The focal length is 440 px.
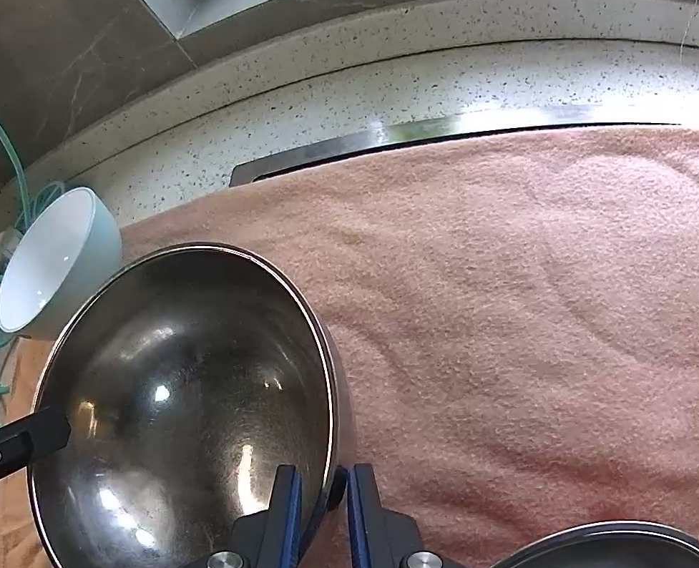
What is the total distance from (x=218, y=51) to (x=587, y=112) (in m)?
0.31

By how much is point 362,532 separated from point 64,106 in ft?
1.65

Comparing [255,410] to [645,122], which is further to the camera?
[645,122]

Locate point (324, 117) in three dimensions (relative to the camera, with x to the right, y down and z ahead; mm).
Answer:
(-18, -136, 341)

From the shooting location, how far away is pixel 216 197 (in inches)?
11.06

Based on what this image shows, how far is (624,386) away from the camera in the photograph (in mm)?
151

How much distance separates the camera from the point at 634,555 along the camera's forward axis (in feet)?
0.29

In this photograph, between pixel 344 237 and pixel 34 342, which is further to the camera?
pixel 34 342

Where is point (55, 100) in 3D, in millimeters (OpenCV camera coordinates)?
(-306, -216, 372)

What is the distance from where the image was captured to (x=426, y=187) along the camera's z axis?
232 mm

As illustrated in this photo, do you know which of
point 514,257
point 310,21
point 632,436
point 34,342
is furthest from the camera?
point 310,21

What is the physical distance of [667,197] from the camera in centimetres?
18.4

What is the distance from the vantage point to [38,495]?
136mm

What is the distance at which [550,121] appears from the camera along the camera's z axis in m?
0.27

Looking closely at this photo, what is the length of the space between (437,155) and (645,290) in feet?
0.42

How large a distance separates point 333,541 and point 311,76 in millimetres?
369

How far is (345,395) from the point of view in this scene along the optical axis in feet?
0.40

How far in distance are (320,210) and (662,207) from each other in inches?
7.31

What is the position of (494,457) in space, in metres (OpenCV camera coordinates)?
(0.058, 0.065, 0.156)

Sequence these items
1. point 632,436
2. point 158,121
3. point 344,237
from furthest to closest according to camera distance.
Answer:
point 158,121
point 344,237
point 632,436

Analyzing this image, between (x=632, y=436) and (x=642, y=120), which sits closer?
(x=632, y=436)

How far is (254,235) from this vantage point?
25.4 cm

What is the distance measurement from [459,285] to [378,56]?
253 millimetres
